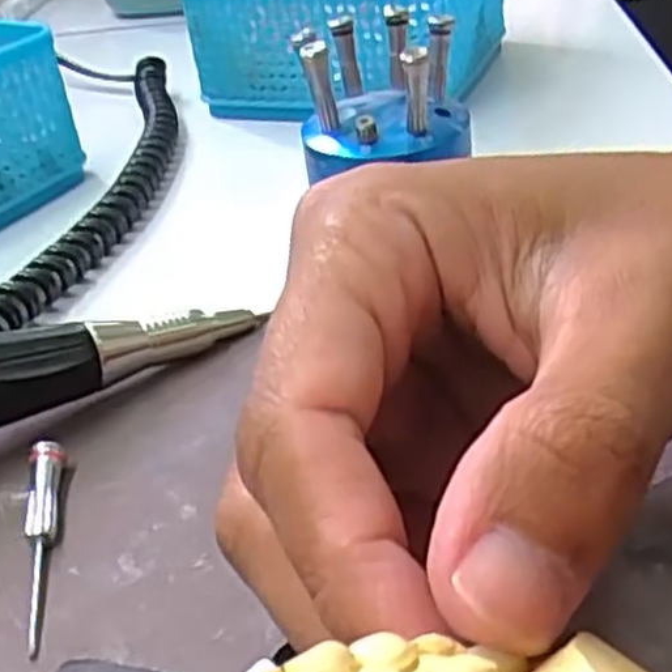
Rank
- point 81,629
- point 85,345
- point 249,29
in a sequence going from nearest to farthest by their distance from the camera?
point 81,629, point 85,345, point 249,29

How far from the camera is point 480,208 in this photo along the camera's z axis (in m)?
0.15

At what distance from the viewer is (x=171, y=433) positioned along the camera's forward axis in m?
0.25

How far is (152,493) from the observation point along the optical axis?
233 mm

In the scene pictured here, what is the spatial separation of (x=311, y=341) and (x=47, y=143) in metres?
0.29

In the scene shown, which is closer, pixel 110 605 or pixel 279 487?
pixel 279 487

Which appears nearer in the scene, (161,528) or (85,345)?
(161,528)

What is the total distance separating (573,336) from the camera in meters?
0.13

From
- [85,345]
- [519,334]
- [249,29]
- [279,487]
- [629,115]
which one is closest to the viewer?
[279,487]

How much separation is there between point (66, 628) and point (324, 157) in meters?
0.17

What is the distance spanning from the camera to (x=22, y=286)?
304 millimetres

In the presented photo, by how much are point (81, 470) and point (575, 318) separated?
155 millimetres

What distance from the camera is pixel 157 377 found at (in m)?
0.27

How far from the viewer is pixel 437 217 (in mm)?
146

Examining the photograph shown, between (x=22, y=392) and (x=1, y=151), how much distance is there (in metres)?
0.16

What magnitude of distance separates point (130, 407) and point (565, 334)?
0.16m

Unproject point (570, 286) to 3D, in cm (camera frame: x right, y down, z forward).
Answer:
(3.4, -0.7, 13.6)

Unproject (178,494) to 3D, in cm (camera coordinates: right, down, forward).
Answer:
(-3.8, 3.8, 23.1)

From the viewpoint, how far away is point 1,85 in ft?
1.19

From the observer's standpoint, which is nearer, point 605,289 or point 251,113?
point 605,289

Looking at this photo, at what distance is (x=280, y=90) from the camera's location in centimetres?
43.3

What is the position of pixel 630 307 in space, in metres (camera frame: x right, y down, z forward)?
(0.041, -0.004, 0.128)

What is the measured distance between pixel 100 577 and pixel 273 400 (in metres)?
0.11
